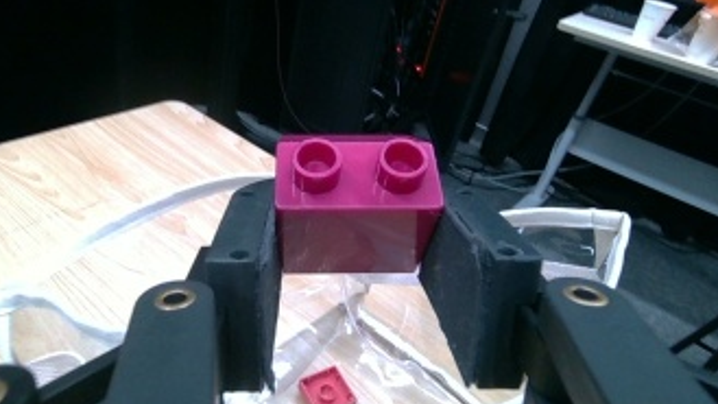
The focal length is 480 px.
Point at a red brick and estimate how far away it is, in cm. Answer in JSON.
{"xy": [328, 391], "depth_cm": 34.1}
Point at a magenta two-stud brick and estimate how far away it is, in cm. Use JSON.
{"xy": [359, 204], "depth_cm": 8.9}
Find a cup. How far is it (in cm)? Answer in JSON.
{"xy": [657, 18], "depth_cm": 122.4}
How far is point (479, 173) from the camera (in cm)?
197.6
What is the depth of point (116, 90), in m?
1.503
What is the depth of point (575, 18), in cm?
135.6
